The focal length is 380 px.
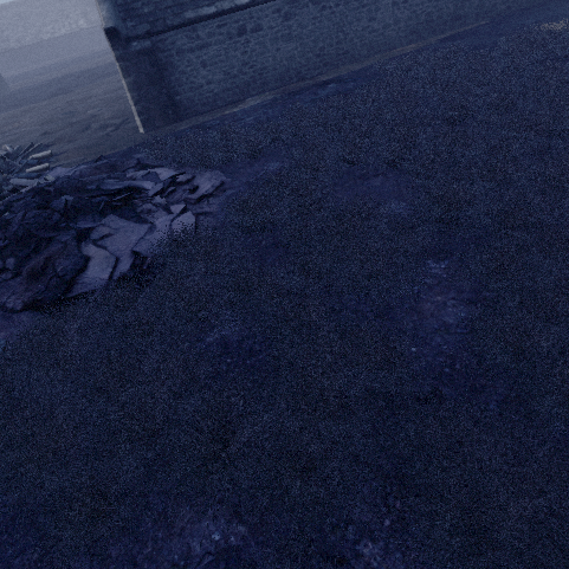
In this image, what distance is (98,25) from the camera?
184ft

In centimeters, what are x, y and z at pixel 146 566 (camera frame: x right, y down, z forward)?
(-112, 223, 312)

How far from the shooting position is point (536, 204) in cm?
532

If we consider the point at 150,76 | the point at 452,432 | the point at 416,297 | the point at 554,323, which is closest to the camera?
the point at 452,432

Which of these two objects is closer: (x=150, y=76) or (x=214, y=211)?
(x=214, y=211)

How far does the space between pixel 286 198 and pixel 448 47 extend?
32.0 ft

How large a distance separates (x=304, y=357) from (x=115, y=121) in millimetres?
15170

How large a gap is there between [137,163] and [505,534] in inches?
395

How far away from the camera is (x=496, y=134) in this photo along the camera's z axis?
723cm

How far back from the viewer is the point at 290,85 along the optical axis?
44.6ft

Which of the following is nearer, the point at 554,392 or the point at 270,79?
the point at 554,392

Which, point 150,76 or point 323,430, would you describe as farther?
point 150,76

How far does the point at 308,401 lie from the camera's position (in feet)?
12.1

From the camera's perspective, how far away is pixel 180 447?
135 inches

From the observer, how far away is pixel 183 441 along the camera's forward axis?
345 centimetres

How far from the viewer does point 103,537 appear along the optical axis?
10.4ft

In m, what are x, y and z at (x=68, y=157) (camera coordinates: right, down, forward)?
(-7.47, -4.37, 12.05)

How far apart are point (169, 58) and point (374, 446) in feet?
43.2

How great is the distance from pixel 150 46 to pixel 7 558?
42.2 ft

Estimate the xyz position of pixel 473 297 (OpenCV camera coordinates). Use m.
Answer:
(2.17, 0.12, 4.67)

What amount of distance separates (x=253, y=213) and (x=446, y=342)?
3.73 meters

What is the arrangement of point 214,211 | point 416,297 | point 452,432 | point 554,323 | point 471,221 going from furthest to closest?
1. point 214,211
2. point 471,221
3. point 416,297
4. point 554,323
5. point 452,432

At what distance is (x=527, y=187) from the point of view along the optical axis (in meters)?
5.60
